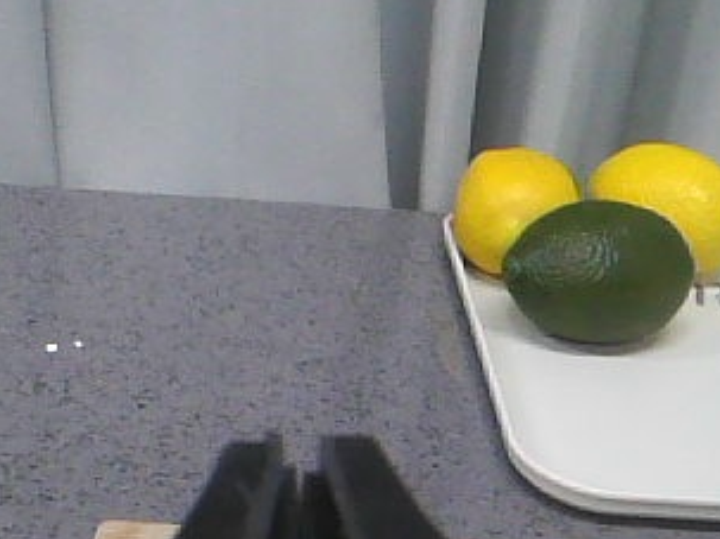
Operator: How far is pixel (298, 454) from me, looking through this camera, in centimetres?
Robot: ~44.4 cm
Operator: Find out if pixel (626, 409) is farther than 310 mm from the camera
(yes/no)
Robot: Yes
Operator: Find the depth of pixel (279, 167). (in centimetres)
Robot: ~66.6 cm
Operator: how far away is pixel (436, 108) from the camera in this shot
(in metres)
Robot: ~0.662 m
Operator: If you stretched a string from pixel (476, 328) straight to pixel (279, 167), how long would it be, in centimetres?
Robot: ~19.1 cm
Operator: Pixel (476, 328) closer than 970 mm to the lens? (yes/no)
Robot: Yes
